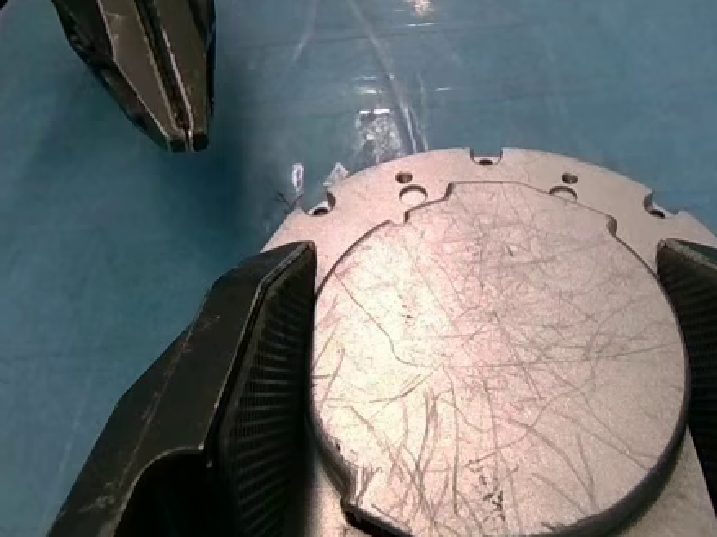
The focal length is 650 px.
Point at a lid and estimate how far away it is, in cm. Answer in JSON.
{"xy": [494, 355], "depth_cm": 8.7}
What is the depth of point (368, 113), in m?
0.204
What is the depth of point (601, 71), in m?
0.211
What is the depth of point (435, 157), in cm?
12.1
